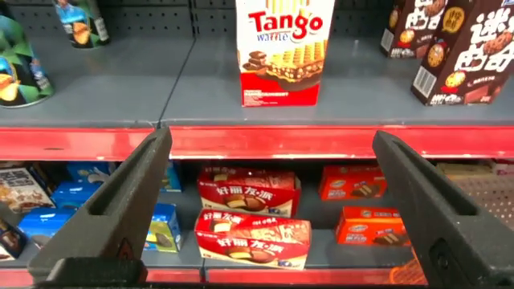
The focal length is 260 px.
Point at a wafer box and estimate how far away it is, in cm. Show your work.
Pixel: (283, 25)
Opposite edges: (237, 53), (325, 53)
Span in pixels = 325 − 237 = 88 px
Real span ≈ 10.1 cm
Distance from the camera = focal length × real span ÷ span in pixels = 260 × 10.1 ÷ 88 = 29.8 cm
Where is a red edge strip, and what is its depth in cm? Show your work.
Pixel: (249, 141)
Opposite edges: (342, 126), (342, 157)
Span in pixels = 157 − 126 = 31 px
Real span ≈ 3.9 cm
Distance from the camera = focal length × real span ÷ span in pixels = 260 × 3.9 ÷ 31 = 32.7 cm
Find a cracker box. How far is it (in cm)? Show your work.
Pixel: (243, 238)
Opposite edges: (195, 231), (308, 246)
Span in pixels = √((308 − 195)² + (246 − 231)²) = 114 px
Real span ≈ 23.0 cm
Distance from the camera = focal length × real span ÷ span in pixels = 260 × 23.0 ÷ 114 = 52.5 cm
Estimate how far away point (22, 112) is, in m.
0.33
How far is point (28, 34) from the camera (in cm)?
52.6
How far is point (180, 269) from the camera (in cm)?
59.2
